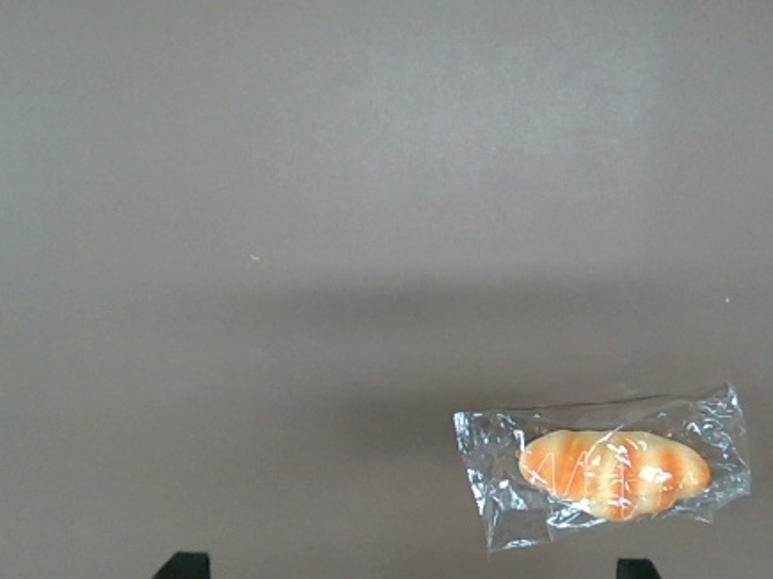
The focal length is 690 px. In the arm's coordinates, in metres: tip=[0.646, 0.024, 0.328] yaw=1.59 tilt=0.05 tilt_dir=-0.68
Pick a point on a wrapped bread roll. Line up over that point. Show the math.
Wrapped bread roll: at (613, 475)
Going straight down, the gripper lands at: (452, 291)
Gap right in the image ≈ 0.111 m
Gap up in the image ≈ -0.122 m
Image right, in the arm's axes = (cos(yaw), sin(yaw)) = (cos(1.59), sin(1.59)) = (-0.019, 1.000)
Image up, in the arm's axes = (-sin(yaw), cos(yaw)) = (-1.000, -0.019)
Move = gap right * image right + gap up * image up = 0.111 * (-0.019, 1.000) + (-0.122) * (-1.000, -0.019) = (0.120, 0.113) m
New position = tip + move = (0.646, 0.024) + (0.120, 0.113) = (0.766, 0.137) m
Distance to move = sqrt(0.120^2 + 0.113^2) = 0.165 m
Lined up before the move (within 0.02 m)? 0.165 >= 0.02, so no
